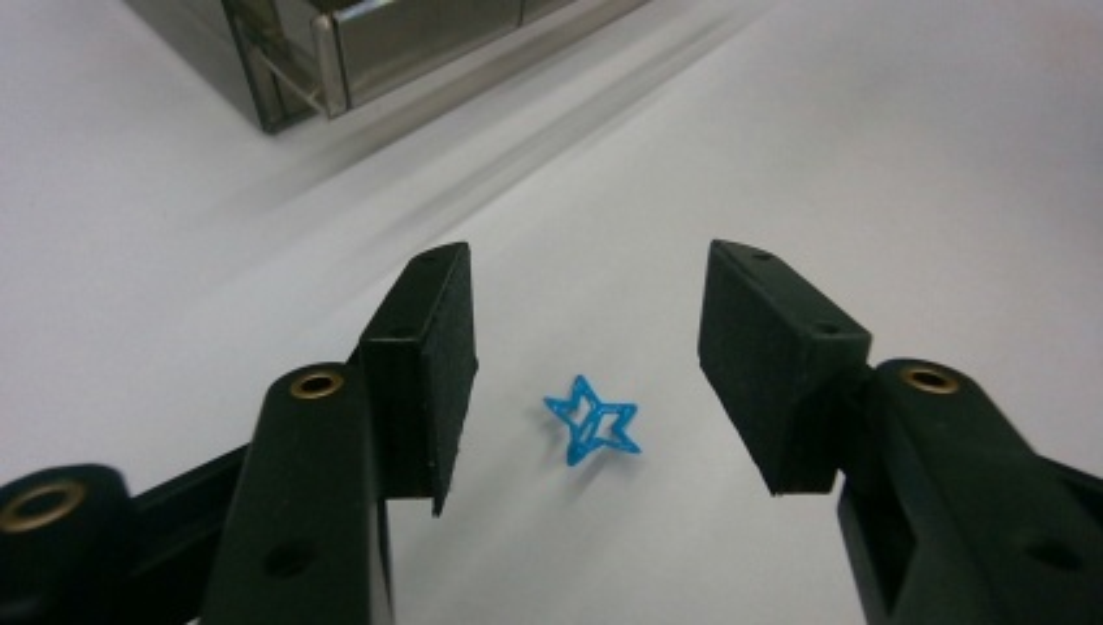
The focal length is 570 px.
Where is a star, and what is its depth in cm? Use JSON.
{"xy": [594, 423], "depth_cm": 16.7}
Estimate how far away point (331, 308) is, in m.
0.176
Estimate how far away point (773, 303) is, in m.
0.082
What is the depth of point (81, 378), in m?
0.153
